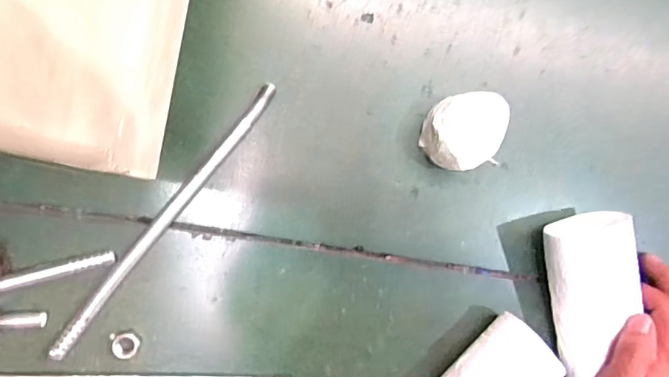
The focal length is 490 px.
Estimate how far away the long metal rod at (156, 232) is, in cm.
37.5
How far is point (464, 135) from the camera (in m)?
0.367
